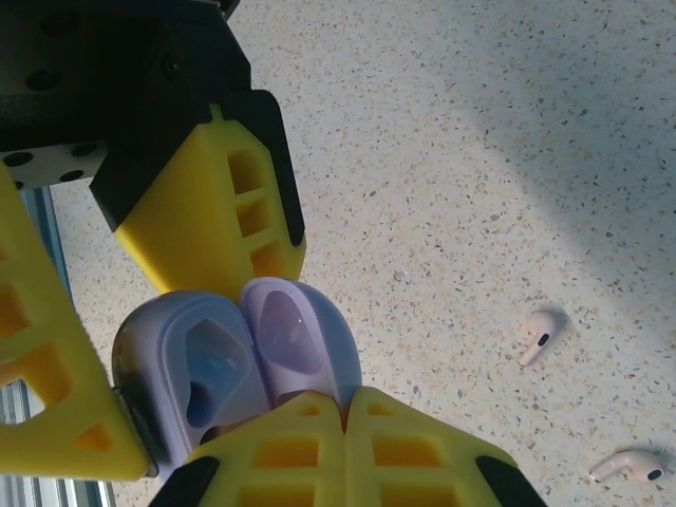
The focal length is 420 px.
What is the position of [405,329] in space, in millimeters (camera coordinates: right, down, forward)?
(42, 46, 266)

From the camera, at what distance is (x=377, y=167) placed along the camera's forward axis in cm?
30.2

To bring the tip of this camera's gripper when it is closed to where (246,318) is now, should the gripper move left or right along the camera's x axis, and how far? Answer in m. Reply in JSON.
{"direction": "left", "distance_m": 0.022}

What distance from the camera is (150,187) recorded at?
99 millimetres

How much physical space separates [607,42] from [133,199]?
0.297 m

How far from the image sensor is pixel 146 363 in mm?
77

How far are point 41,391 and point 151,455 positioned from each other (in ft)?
0.081

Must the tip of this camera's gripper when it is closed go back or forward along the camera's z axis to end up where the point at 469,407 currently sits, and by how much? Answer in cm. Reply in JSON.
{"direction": "forward", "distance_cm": 14.7}

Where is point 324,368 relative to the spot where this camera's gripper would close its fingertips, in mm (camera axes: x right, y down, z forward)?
(-4, -12, -10)

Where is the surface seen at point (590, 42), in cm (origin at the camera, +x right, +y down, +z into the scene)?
(16.2, -13.8, 26.3)

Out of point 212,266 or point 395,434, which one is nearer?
point 395,434

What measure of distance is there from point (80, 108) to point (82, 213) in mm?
388

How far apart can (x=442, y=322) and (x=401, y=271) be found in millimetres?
42

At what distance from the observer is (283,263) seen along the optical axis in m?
0.103

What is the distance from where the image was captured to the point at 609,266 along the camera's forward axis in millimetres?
230

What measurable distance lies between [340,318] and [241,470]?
0.036 meters

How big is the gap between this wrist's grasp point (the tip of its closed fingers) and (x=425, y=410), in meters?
0.174

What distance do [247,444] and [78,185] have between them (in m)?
0.464

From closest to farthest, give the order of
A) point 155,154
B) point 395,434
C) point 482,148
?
point 395,434
point 155,154
point 482,148

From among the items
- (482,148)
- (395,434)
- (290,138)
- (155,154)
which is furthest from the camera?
(290,138)

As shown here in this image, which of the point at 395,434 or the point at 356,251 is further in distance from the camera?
the point at 356,251

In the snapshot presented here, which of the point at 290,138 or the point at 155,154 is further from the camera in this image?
the point at 290,138

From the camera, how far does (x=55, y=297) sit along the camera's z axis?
0.066m

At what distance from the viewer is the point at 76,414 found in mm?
66

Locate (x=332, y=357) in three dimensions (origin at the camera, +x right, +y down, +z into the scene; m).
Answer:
(-0.001, 0.020, 0.083)

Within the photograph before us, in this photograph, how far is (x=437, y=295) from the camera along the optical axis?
0.263 m

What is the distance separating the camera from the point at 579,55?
26.4 centimetres
